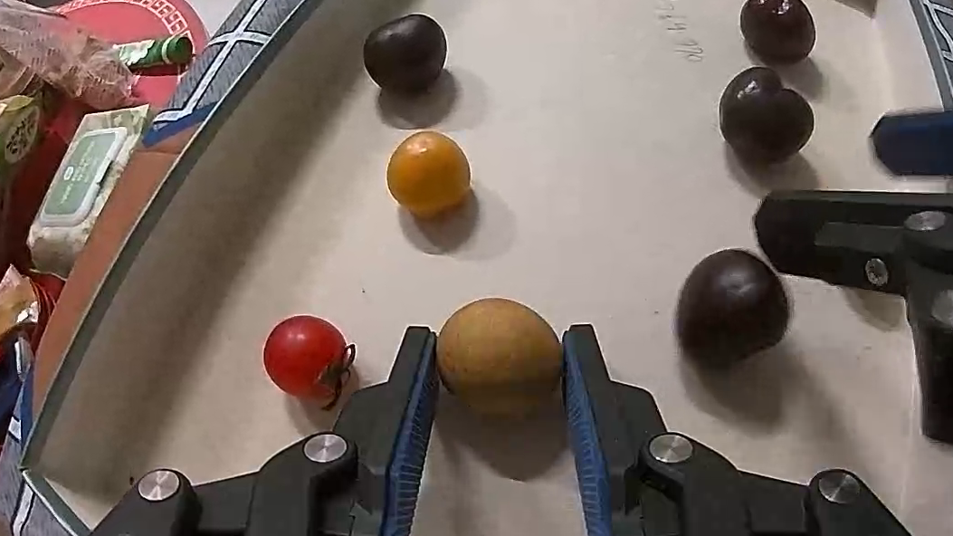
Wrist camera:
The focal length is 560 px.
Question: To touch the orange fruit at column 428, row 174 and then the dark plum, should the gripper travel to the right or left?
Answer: right

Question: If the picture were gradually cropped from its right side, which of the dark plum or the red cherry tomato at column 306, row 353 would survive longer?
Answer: the red cherry tomato

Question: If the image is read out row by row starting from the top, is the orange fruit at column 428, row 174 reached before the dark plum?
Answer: yes

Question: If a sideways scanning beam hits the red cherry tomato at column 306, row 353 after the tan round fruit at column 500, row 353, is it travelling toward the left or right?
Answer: left

